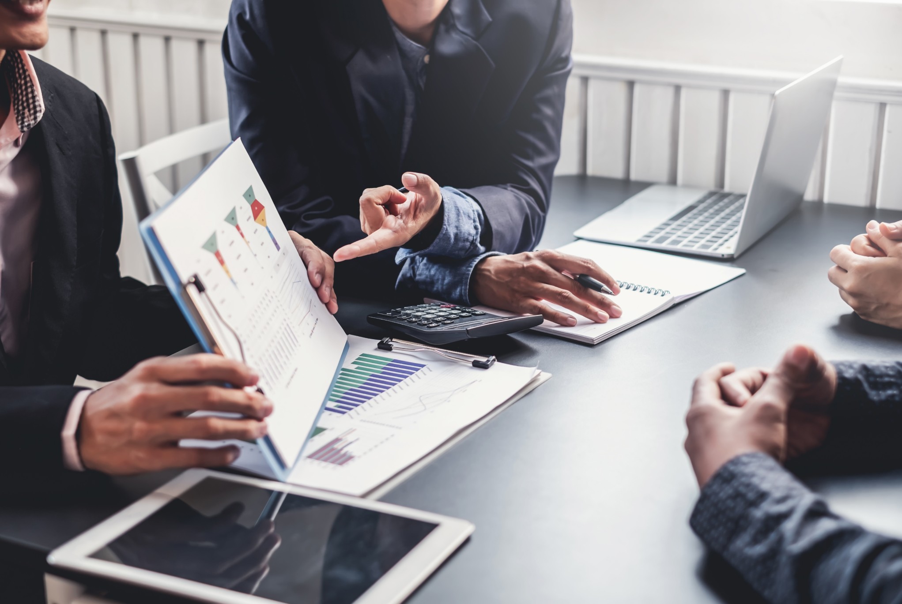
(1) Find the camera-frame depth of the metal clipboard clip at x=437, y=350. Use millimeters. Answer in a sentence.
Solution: Looking through the camera, the metal clipboard clip at x=437, y=350 is about 1345 millimeters away.
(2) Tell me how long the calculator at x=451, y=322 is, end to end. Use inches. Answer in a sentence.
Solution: In real life, the calculator at x=451, y=322 is about 6.8 inches long.
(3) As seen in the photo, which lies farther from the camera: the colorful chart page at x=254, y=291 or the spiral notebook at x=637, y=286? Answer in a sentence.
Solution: Of the two, the colorful chart page at x=254, y=291 and the spiral notebook at x=637, y=286, the farther is the spiral notebook.
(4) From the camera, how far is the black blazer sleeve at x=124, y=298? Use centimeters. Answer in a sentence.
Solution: The black blazer sleeve at x=124, y=298 sits 148.9 centimeters from the camera.
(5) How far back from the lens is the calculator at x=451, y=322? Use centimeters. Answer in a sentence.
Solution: The distance from the camera to the calculator at x=451, y=322 is 136.8 centimeters.
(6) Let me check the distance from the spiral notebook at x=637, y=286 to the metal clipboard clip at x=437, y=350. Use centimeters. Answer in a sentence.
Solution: Going straight from the spiral notebook at x=637, y=286 to the metal clipboard clip at x=437, y=350 covers 31.0 centimeters.
